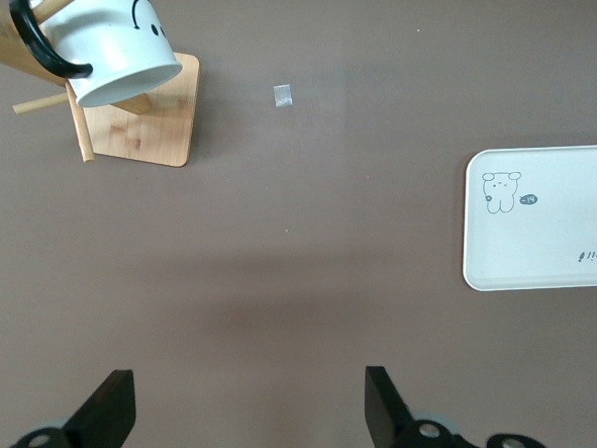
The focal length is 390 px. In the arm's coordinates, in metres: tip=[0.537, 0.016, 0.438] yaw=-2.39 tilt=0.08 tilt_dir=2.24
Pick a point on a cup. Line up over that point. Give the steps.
Cup: at (104, 42)
Where the gripper would land: (272, 220)
Error right in the picture ≈ -0.117 m
Error up in the picture ≈ 0.181 m
Picture right, in the arm's axes = (cos(yaw), sin(yaw)) = (cos(-2.39), sin(-2.39)) = (-0.731, -0.683)
Picture up, in the arm's axes = (-sin(yaw), cos(yaw)) = (0.683, -0.731)
Move = error right × picture right + error up × picture up = -0.117 × (-0.731, -0.683) + 0.181 × (0.683, -0.731) = (0.209, -0.052) m
Target = tip + move = (0.537, 0.016) + (0.209, -0.052) = (0.746, -0.036) m
Distance to move = √(0.209² + (-0.052)²) = 0.215 m
Lined up before the move (within 0.02 m)? 0.215 ≥ 0.02, so no
